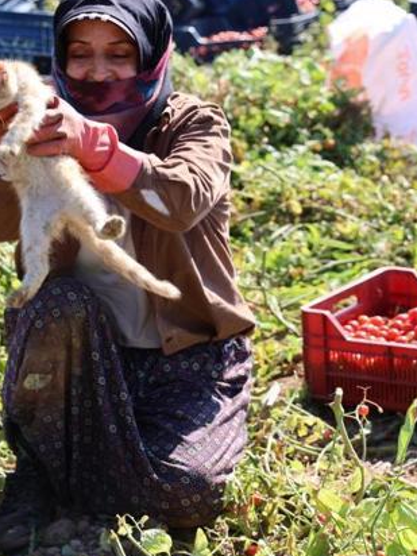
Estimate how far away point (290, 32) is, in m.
7.949
